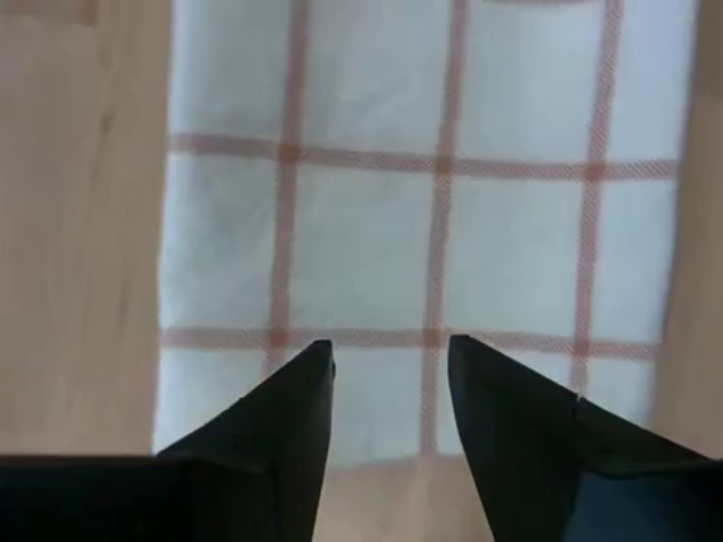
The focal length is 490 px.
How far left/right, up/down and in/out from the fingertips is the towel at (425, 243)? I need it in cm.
1.7 centimetres right, 0.3 centimetres up, 8.5 centimetres forward.
